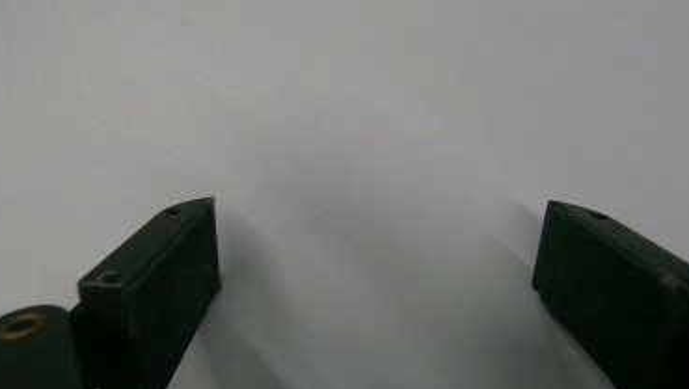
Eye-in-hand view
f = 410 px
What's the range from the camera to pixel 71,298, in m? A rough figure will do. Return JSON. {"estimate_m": 0.09}
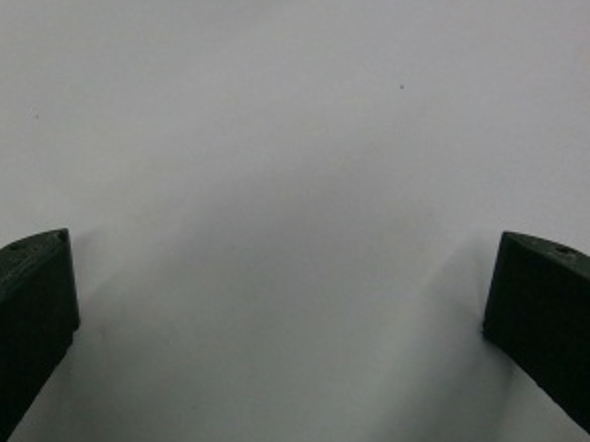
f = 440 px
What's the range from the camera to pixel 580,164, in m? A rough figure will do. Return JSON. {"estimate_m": 0.13}
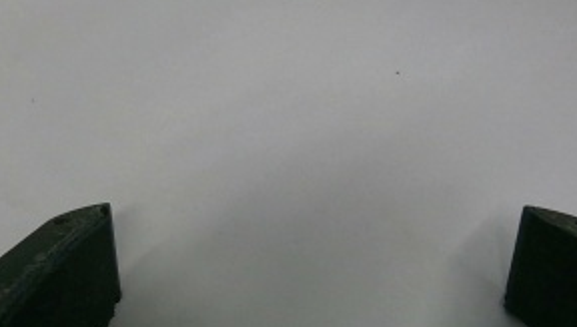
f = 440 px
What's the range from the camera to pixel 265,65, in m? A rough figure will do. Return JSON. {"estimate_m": 0.14}
